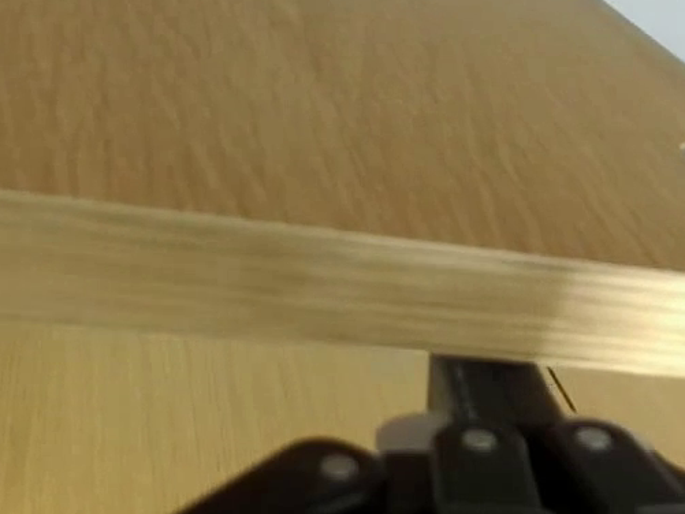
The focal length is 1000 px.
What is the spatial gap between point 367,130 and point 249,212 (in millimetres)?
40

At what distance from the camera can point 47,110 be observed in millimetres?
138

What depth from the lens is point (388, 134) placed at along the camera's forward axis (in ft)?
0.53

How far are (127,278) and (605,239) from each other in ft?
0.23

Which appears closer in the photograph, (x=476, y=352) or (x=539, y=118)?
(x=476, y=352)

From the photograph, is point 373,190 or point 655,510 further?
point 373,190

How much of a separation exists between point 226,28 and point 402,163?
5.3 centimetres

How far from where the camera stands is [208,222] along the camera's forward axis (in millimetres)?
124

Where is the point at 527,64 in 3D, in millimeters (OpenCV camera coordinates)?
(38, -40, 215)

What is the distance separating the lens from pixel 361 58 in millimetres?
191

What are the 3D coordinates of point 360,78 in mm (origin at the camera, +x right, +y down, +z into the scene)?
(3, -32, 182)

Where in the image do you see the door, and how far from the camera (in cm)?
(174, 40), 17.4 cm

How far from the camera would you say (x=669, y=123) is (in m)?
0.20

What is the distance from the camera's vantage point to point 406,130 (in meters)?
0.17

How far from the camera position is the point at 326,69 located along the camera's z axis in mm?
181

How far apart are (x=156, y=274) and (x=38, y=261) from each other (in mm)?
15

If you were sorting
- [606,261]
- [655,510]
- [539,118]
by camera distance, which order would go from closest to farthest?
[655,510] < [606,261] < [539,118]

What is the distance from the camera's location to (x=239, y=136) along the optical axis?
0.15 metres
